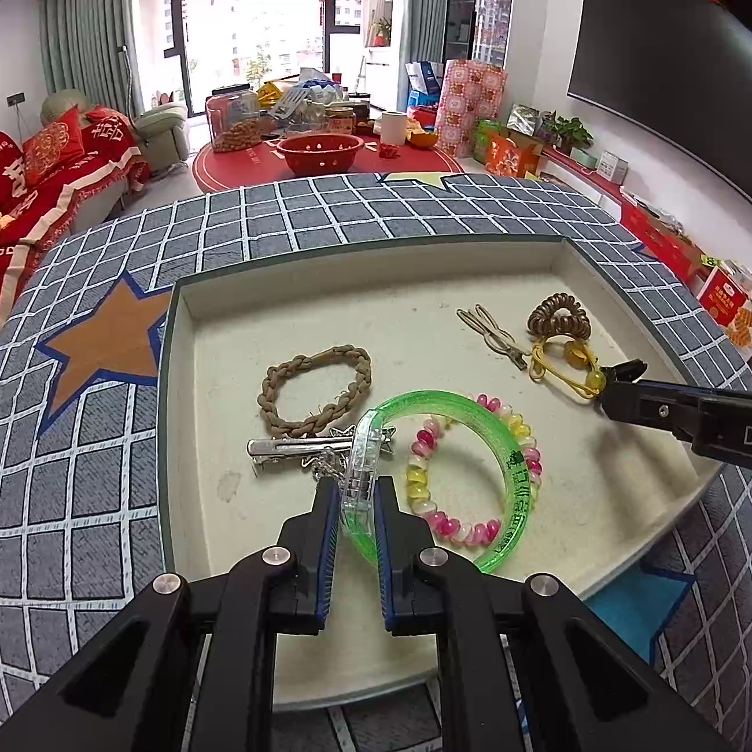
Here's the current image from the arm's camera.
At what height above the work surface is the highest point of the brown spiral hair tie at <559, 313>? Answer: 1.9 centimeters
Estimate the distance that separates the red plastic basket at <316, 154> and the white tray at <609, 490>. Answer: 69.0 centimeters
